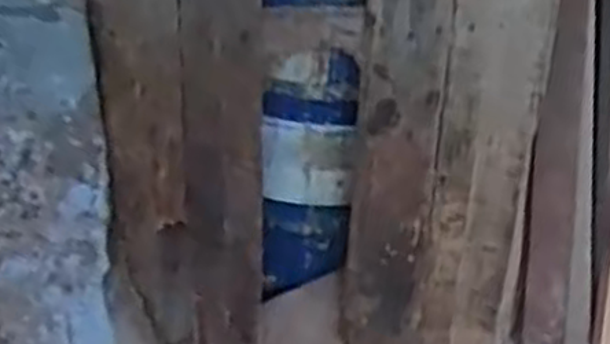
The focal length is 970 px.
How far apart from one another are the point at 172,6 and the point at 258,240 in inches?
17.66

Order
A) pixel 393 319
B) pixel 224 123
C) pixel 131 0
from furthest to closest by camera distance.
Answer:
pixel 393 319 → pixel 224 123 → pixel 131 0

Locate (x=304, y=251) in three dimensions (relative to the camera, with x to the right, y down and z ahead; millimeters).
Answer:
(-1, 145, 1777)

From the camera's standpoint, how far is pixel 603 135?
1.911 m

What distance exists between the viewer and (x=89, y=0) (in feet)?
4.529

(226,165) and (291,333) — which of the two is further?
(291,333)

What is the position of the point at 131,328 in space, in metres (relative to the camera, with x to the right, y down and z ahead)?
(-0.323, 0.290, 1.810)

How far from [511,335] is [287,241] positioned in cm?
51.3

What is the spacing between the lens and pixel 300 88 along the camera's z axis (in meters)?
1.551

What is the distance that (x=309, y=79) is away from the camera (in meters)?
1.543

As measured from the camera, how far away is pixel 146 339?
1820mm

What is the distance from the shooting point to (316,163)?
65.92 inches

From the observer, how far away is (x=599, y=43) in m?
1.874

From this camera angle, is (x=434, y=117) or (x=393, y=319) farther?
(x=393, y=319)

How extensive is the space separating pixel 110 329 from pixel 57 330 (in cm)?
9.8

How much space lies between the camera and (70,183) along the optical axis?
1596 mm

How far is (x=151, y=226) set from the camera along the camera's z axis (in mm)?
1626

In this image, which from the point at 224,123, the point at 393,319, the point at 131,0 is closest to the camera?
the point at 131,0

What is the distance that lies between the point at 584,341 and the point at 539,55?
2.348 feet

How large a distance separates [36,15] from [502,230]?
866 mm

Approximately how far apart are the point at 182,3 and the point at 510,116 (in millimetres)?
564

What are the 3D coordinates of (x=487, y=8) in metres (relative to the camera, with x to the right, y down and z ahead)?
(0.273, -0.244, 1.441)

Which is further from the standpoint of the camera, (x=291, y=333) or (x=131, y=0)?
(x=291, y=333)
